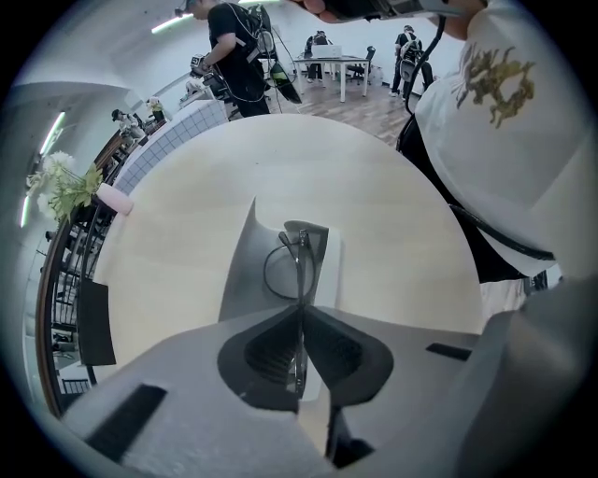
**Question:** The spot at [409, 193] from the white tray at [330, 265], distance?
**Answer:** 15.8 cm.

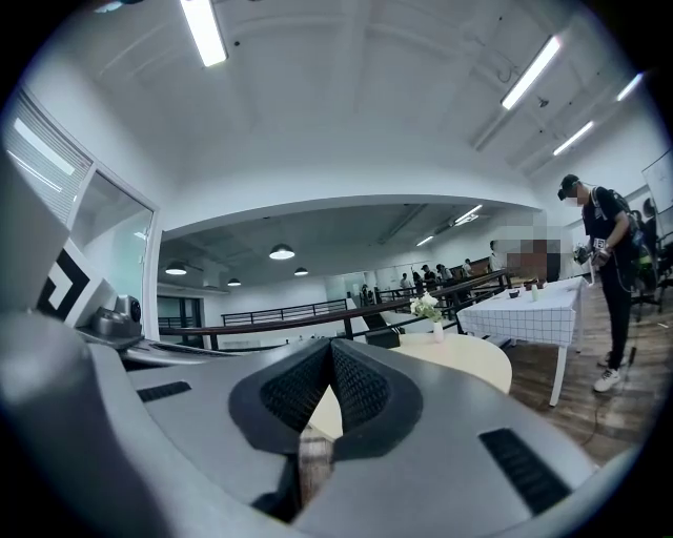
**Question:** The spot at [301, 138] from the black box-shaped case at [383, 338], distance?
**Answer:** 222.6 cm.

